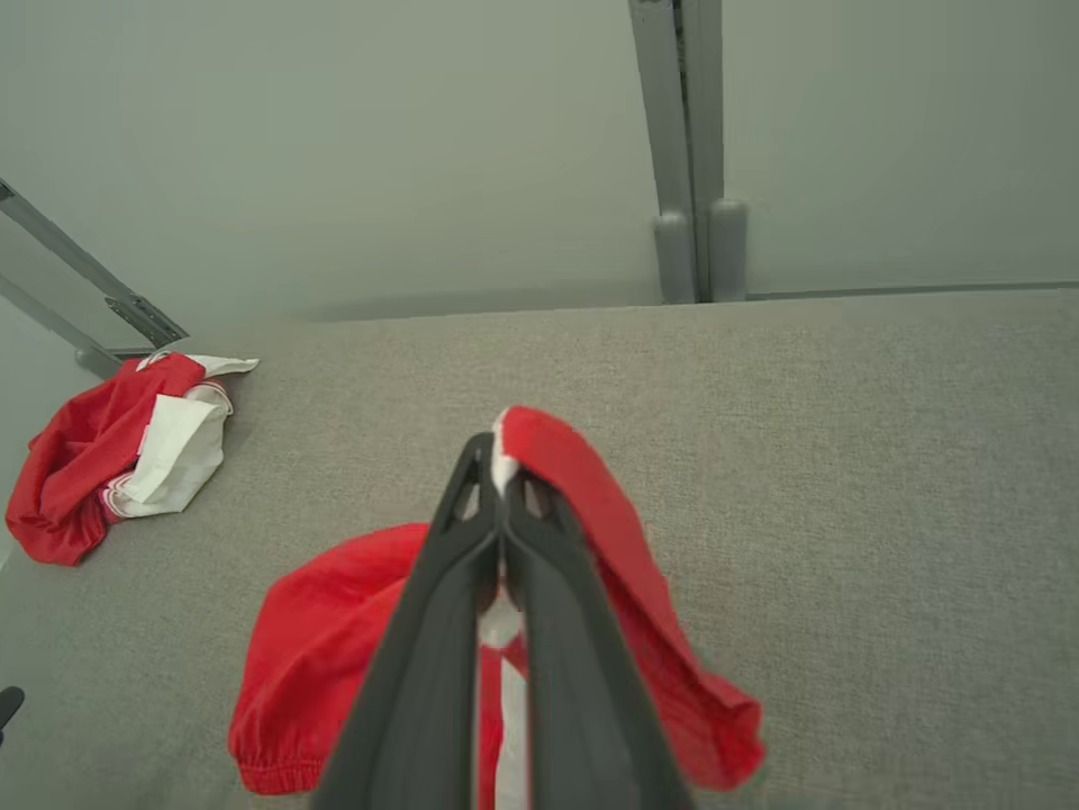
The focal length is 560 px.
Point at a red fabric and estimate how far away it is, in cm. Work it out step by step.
Location: (84, 446)
Edge pixels: (28, 554), (140, 370)
Size in the image = √((140 - 28)² + (554 - 370)²) = 215 px
Actual size ≈ 17.4 cm
Distance = focal length × actual size / size in the image = 560 × 17.4 / 215 = 45.3 cm
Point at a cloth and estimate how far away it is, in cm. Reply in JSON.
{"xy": [154, 412], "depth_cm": 40.7}
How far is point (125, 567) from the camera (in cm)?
41.1
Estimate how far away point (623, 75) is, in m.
0.472
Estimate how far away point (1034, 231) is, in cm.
46.1
